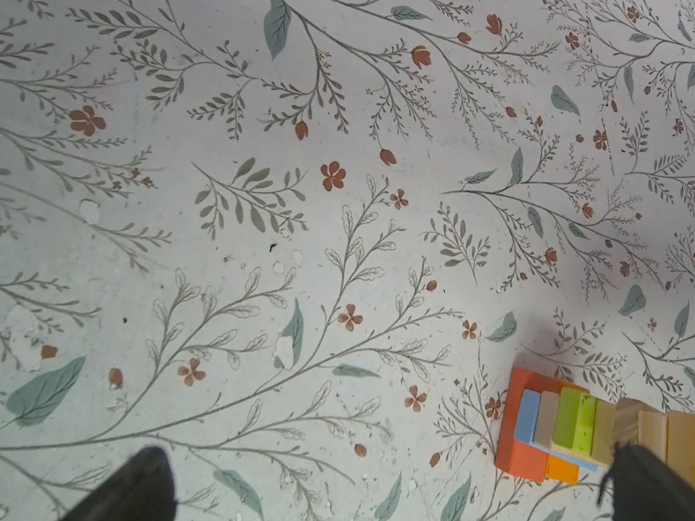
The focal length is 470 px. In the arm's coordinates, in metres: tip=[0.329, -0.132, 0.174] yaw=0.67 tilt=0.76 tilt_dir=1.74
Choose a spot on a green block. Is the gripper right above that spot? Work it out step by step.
Green block: at (572, 434)
Where the gripper would land: (257, 369)
Error right in the image ≈ 0.162 m
Error up in the image ≈ -0.036 m
Image right, in the arm's axes = (cos(yaw), sin(yaw)) = (cos(0.67), sin(0.67)) = (0.784, 0.621)
Image up, in the arm's axes = (-sin(yaw), cos(yaw)) = (-0.621, 0.784)
Move = error right × image right + error up × image up = 0.162 × (0.784, 0.621) + (-0.036) × (-0.621, 0.784) = (0.149, 0.072) m
Goal = tip + move = (0.329, -0.132) + (0.149, 0.072) = (0.478, -0.060) m
Distance to move = √(0.149² + 0.072²) = 0.165 m
Lined up (within 0.02 m)? 0.165 ≥ 0.02, so no
